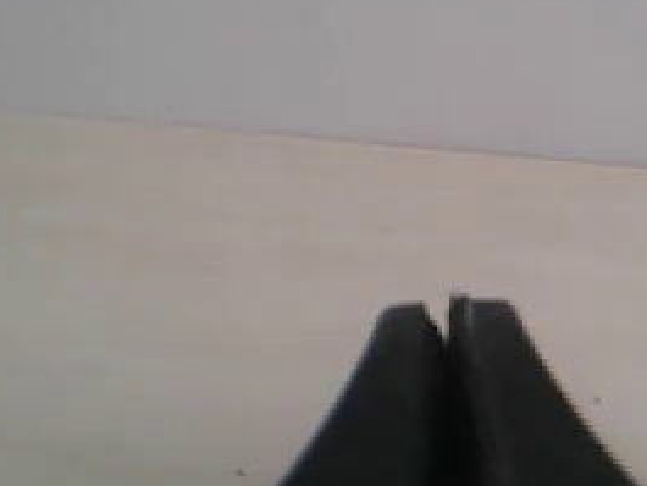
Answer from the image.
pixel x=396, y=418 distance to camera - 9.5 centimeters
range pixel x=130, y=230 to pixel x=208, y=308 - 7.5 centimeters
direct distance pixel x=311, y=235–pixel x=553, y=308 - 12.5 centimeters
depth reading for pixel x=389, y=35 - 66.1 centimeters
distance from camera to pixel x=208, y=308 - 54.5 centimeters
more remote of pixel x=340, y=357 and pixel x=311, y=235 - pixel x=311, y=235
pixel x=389, y=35 ↔ pixel x=396, y=418 distance - 58.1 centimeters
